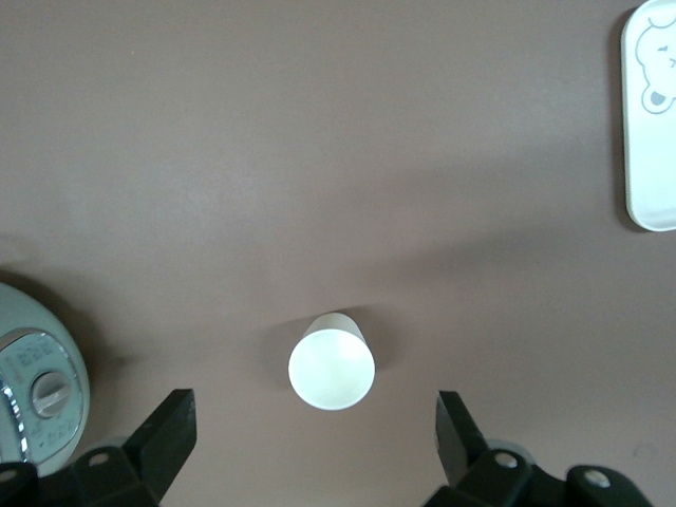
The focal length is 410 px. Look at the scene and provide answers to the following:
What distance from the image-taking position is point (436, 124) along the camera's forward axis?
408 mm

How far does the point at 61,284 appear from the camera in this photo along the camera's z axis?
0.438m

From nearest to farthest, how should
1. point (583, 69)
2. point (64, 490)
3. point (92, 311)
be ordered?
point (64, 490)
point (583, 69)
point (92, 311)

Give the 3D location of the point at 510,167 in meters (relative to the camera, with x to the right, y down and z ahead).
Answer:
(0.173, -0.093, 0.416)

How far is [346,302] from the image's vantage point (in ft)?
1.446

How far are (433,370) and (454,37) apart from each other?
1.128 ft

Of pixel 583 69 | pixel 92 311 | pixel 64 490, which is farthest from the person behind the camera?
pixel 92 311

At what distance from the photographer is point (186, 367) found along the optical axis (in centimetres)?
45.4

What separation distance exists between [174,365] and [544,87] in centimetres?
48.6

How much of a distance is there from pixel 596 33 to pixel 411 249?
0.275m

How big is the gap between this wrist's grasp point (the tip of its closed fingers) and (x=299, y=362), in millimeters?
203

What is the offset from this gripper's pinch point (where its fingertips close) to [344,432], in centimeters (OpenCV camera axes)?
(1.4, 13.7, 30.3)

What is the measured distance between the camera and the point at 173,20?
0.392 metres

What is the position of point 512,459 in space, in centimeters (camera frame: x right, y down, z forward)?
(4.3, 5.1, 10.3)

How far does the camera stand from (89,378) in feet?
1.497

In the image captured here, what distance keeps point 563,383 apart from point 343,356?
26.9 cm

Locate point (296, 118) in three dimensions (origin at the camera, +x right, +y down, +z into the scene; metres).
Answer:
(-0.045, -0.139, 0.408)

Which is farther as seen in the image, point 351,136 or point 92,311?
point 92,311

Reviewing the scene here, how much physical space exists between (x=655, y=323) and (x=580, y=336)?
82mm

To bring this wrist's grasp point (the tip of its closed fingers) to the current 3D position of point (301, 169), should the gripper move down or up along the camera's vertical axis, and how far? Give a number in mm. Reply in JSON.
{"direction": "up", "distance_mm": 152}

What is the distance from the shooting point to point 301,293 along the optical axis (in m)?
0.439

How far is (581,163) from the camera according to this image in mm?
415

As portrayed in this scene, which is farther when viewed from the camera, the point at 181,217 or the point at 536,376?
the point at 536,376

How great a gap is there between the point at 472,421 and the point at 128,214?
0.410 metres

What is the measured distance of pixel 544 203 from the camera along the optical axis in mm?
422

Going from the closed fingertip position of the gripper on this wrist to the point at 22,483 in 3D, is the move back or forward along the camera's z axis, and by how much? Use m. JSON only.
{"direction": "back", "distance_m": 0.069}
